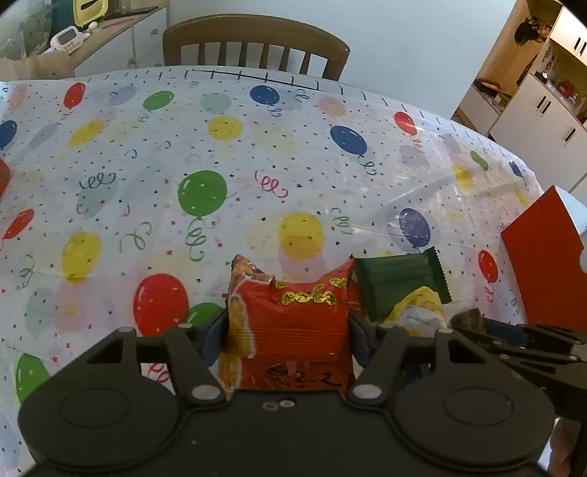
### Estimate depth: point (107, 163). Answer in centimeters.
21.6 centimeters

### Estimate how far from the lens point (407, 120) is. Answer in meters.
0.352 meters

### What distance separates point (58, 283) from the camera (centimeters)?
15.2 centimeters

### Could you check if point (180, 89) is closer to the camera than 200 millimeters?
Nope

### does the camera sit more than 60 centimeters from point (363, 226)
Nope

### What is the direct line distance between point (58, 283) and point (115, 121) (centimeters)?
20.2 centimeters

